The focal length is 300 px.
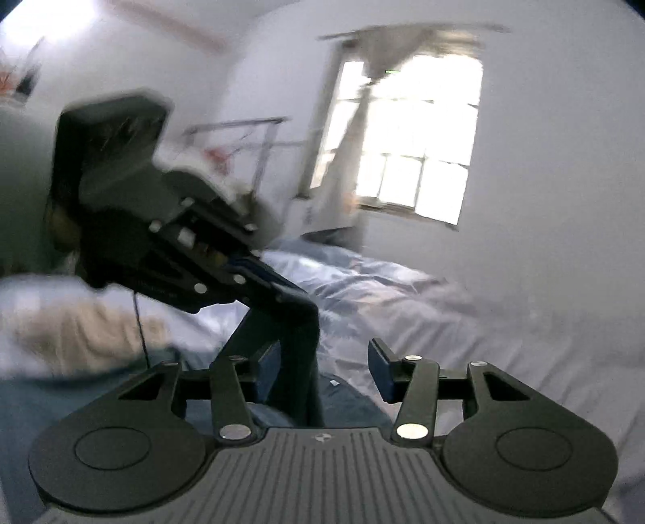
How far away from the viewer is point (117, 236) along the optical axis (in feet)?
0.52

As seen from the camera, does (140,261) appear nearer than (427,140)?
Yes

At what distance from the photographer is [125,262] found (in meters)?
0.16

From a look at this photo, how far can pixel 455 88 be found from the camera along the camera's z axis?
4.292 ft

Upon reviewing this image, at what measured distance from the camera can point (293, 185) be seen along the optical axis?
1730 millimetres

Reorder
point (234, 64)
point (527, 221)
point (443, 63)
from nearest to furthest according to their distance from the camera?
point (527, 221), point (443, 63), point (234, 64)

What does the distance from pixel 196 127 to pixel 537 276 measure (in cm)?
250.1

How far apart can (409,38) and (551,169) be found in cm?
106.9

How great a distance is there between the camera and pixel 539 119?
0.97 metres

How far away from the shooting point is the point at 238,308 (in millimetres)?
999

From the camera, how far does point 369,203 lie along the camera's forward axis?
4.953 ft

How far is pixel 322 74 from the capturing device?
1653 mm

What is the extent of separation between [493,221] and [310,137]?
114.0 cm

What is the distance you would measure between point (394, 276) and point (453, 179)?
24.55 inches

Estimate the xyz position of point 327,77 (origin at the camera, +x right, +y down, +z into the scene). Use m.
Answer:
(0.035, -1.234, 1.630)

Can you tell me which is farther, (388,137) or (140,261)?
(388,137)

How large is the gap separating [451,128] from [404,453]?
5.395 feet

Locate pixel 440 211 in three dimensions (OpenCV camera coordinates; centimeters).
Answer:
(57.2, -29.3, 135.8)

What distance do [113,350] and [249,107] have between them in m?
2.09

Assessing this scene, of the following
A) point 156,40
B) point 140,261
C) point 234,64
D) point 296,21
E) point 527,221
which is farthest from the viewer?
point 234,64

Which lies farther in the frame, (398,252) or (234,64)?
(234,64)

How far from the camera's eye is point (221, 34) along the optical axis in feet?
6.27

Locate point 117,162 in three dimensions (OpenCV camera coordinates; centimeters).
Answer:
(-13.1, -7.1, 15.2)
